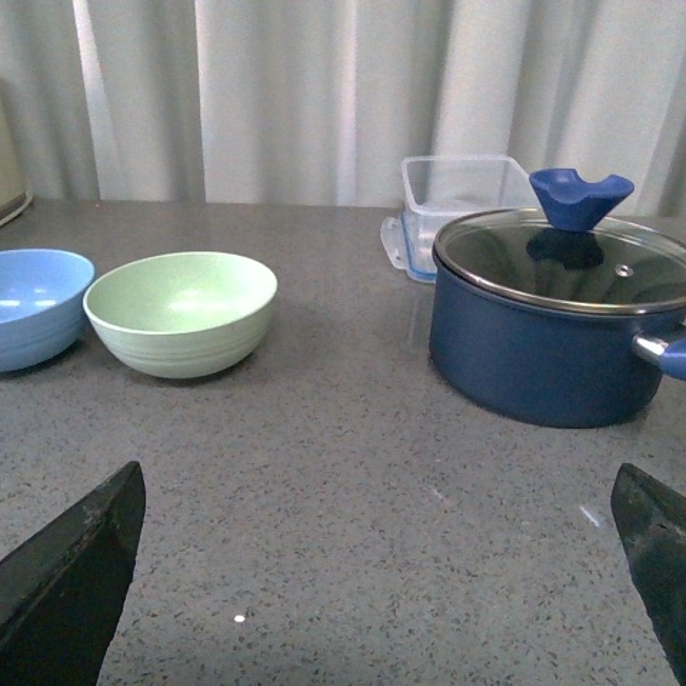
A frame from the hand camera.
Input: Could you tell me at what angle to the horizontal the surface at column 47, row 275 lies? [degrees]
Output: 65
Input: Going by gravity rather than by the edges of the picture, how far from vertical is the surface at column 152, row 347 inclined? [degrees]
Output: 14
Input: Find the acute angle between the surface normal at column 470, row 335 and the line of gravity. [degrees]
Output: 87
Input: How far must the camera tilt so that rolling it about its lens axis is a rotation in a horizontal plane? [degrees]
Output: 60
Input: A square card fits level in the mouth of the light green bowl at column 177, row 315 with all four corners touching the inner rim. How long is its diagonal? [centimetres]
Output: 12.5
